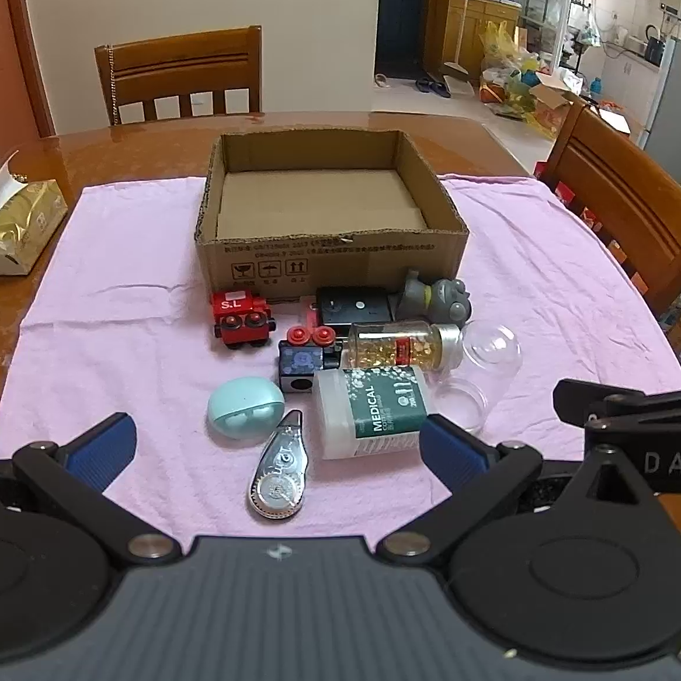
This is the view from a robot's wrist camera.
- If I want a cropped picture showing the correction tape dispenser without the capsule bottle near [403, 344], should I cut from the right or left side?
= right
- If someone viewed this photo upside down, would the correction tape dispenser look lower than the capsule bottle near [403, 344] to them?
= no
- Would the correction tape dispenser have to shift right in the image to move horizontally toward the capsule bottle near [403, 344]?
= yes
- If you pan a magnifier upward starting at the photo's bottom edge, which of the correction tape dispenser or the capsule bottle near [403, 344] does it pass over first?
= the correction tape dispenser
